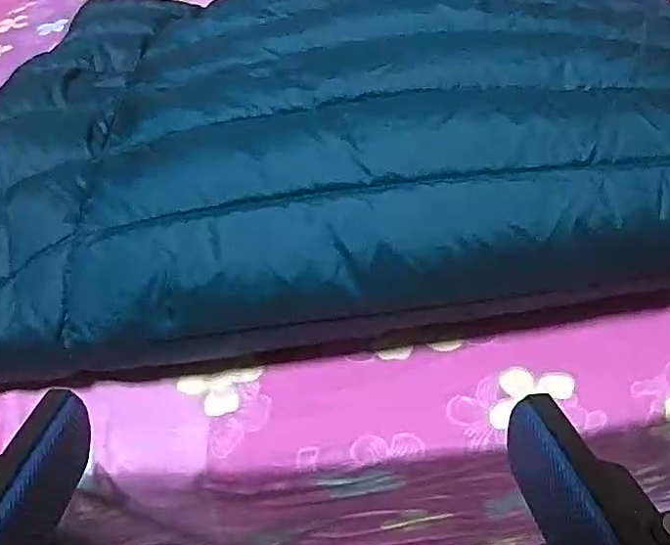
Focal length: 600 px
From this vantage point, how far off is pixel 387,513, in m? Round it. Pixel 387,513 sits about 0.31 m away.
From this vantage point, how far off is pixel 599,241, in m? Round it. Pixel 599,241 sits about 0.26 m away.
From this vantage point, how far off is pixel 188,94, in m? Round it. Pixel 188,94 sits about 0.30 m away.
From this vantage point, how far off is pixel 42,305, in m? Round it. Pixel 42,305 sits about 0.25 m away.
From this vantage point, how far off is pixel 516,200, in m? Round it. Pixel 516,200 sits about 0.25 m away.
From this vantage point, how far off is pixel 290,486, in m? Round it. Pixel 290,486 sits about 0.28 m away.
